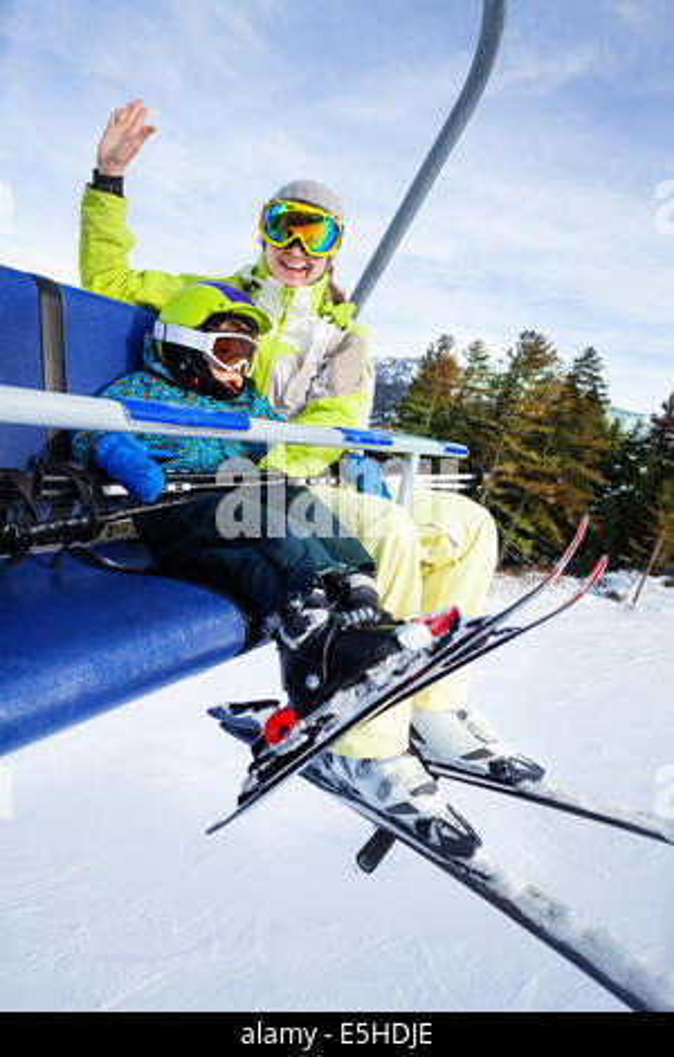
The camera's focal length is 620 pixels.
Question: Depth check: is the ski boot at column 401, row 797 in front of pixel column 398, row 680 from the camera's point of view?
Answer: No.

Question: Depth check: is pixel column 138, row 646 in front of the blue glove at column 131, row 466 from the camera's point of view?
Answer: Yes.

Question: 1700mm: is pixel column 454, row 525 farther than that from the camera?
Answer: No.

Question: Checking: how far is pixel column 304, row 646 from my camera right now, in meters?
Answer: 0.927m.

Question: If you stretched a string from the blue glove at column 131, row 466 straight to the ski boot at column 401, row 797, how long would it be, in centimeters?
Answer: 71.9cm.

